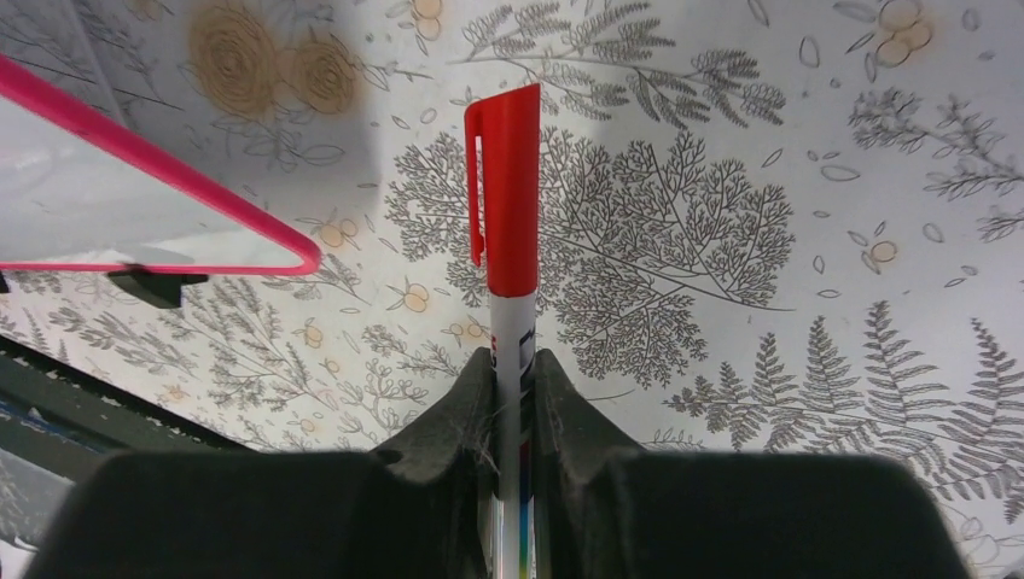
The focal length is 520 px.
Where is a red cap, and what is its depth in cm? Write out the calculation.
Location: (502, 117)
Opposite edges: (502, 94), (502, 296)
Span in the image = 296 - 94 = 202 px
True span ≈ 4.0 cm
Distance = focal length × true span / span in the image = 520 × 4.0 / 202 = 10.3 cm
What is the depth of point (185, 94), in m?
0.220
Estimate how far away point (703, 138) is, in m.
0.172
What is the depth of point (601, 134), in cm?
18.1
